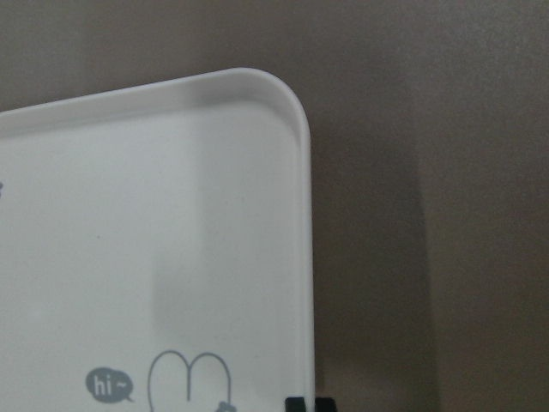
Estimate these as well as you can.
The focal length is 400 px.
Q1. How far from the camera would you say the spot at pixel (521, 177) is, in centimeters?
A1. Around 15.9 centimeters.

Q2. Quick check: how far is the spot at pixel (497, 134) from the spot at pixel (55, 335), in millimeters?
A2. Looks like 243 millimeters.

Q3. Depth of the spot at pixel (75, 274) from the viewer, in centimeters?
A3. Roughly 21.9 centimeters from the viewpoint.

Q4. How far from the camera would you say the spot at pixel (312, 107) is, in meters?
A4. 0.190 meters or so.

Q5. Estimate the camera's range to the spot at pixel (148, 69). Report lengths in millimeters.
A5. 225 millimeters from the camera.

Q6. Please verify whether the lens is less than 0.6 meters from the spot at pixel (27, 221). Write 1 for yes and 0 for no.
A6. 1

